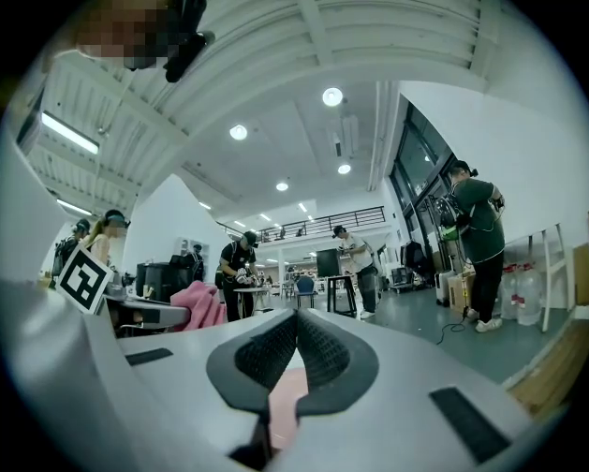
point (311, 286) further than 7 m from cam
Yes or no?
No
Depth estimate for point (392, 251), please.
4.68 m
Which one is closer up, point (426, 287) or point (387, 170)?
Point (426, 287)
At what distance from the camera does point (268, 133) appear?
3.71 m
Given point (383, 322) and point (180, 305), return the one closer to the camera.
Point (180, 305)
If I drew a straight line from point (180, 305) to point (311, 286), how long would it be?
3.25 m
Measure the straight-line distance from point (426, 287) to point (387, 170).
4.23 m
